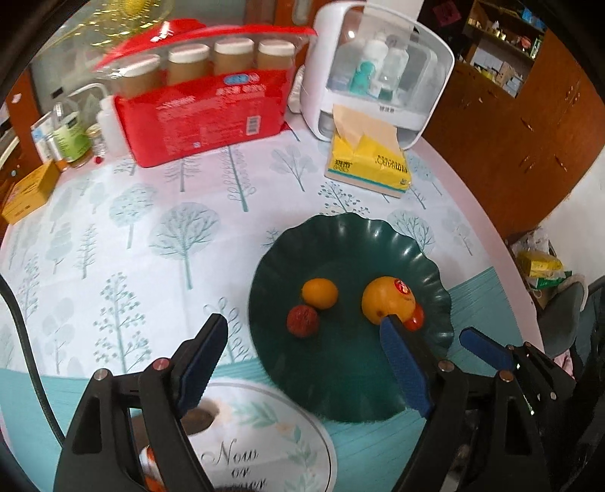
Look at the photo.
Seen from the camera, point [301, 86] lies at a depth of 38.3 cm.
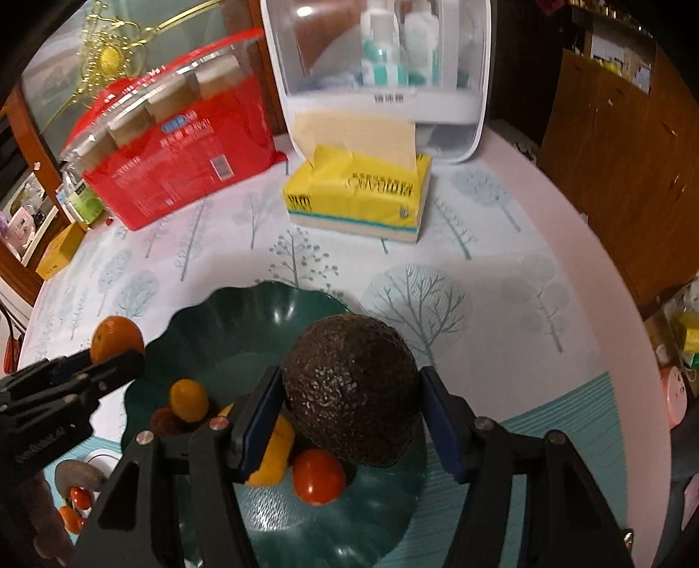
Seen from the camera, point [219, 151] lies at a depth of 28.2 cm.
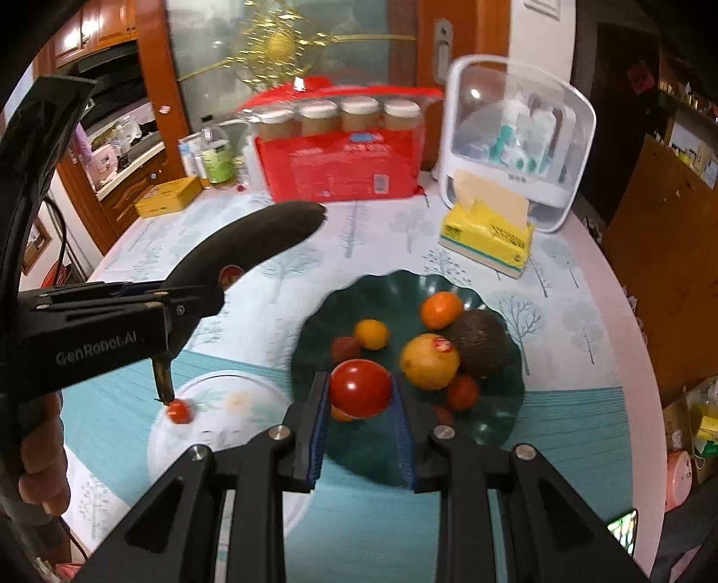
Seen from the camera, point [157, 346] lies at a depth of 7.3 cm.
